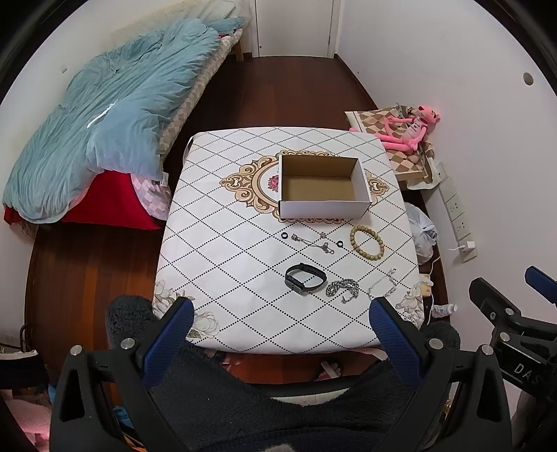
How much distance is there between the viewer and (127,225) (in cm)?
72.0

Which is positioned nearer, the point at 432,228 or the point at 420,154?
the point at 432,228

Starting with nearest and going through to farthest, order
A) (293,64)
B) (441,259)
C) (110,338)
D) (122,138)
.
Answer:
(110,338)
(122,138)
(441,259)
(293,64)

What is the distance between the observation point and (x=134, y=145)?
17.46 inches

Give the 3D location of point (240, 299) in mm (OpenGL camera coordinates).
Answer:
(-75, -120, -387)

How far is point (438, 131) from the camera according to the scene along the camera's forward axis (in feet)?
2.265

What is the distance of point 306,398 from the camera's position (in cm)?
32.4

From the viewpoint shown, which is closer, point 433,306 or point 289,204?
point 289,204

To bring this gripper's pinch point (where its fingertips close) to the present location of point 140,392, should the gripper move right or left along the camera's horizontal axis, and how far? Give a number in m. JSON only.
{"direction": "left", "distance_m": 0.042}

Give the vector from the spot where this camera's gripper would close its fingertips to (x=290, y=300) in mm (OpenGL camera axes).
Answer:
(20, -85, -256)

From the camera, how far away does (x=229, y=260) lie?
0.418 metres

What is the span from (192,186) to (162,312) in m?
0.308

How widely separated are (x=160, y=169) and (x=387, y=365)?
757mm

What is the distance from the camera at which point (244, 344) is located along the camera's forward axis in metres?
0.353

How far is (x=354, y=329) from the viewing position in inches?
14.22

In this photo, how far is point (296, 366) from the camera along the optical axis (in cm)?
70.6

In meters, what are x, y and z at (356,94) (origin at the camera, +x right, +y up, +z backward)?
(0.652, 1.213, -1.452)

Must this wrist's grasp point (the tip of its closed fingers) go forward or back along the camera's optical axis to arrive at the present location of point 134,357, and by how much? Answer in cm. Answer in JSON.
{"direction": "back", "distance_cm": 7.4}

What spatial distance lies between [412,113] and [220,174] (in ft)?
3.317

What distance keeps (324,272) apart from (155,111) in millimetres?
664

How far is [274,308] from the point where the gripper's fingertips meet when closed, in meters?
0.269

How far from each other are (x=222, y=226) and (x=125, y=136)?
15.57 inches

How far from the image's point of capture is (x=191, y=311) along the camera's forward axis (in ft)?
0.332

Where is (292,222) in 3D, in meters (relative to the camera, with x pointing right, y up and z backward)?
(0.027, 0.030, -0.452)

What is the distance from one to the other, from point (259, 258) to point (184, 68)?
0.877 metres

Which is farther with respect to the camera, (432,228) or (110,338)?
(432,228)

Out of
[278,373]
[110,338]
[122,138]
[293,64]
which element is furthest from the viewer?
[293,64]
